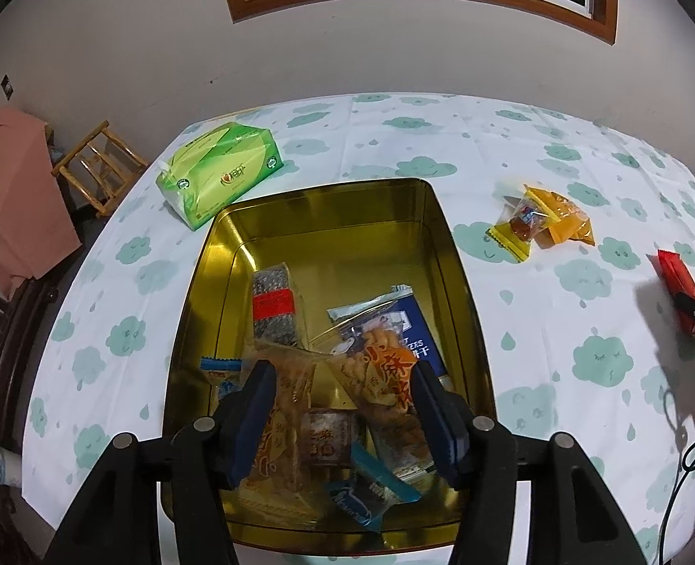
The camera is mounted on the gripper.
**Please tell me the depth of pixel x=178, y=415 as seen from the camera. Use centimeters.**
~14.1 cm

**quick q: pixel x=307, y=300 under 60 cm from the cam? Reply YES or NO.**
YES

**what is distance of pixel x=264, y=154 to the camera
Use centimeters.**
~30.3 cm

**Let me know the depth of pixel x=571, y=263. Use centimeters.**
~21.1 cm

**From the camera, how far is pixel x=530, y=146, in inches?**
~12.6 in

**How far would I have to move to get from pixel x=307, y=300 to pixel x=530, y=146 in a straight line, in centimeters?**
~36.4 cm

